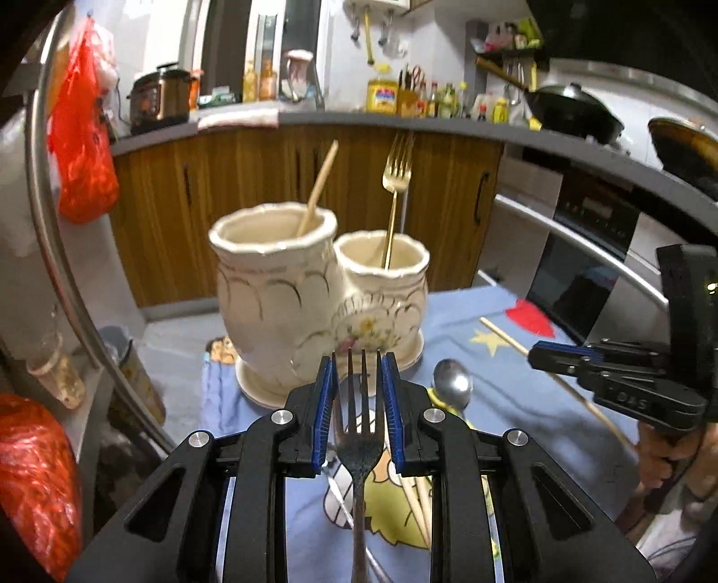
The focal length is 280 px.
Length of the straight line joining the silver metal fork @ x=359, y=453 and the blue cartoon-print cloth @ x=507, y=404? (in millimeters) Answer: About 196 mm.
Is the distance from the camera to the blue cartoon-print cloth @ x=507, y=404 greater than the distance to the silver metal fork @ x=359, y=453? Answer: Yes.
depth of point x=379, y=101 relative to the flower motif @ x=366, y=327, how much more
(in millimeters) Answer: About 912 mm.
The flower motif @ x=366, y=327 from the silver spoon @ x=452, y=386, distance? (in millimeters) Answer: About 101 mm.
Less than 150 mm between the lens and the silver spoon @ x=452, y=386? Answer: No.
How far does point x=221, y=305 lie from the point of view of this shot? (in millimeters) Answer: About 167 mm.
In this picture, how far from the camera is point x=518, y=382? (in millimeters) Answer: About 252 mm.
